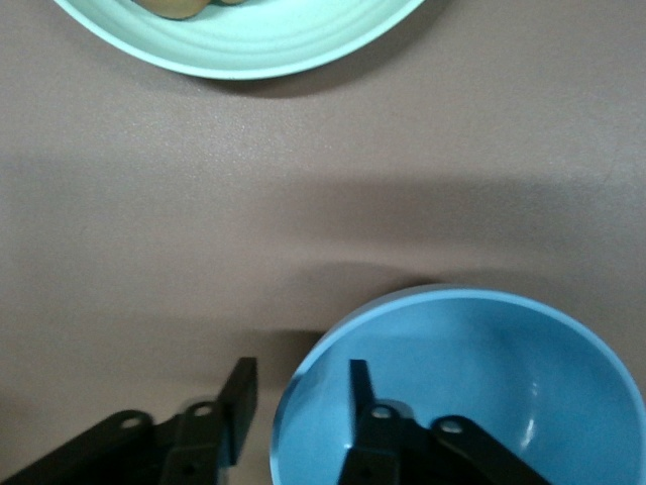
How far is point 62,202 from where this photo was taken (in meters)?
0.189

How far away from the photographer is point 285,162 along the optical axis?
0.179 metres

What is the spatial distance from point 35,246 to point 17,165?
1.56 inches

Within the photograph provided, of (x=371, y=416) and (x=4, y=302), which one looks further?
(x=4, y=302)

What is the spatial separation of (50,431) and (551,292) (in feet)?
0.893

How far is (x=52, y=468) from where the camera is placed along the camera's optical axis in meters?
0.091

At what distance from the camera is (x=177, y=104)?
0.177 meters

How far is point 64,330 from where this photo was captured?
202 millimetres

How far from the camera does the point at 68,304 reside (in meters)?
0.199

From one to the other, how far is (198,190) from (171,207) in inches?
0.63

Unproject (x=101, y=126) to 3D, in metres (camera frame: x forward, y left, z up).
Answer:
(0.181, 0.105, 0.056)

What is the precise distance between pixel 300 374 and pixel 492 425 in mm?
109

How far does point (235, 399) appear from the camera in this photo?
13.2 centimetres

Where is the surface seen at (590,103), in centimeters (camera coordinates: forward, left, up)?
(16.7, -11.4, 6.2)

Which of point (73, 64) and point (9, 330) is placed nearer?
point (73, 64)

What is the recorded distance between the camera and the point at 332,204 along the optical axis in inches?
7.15
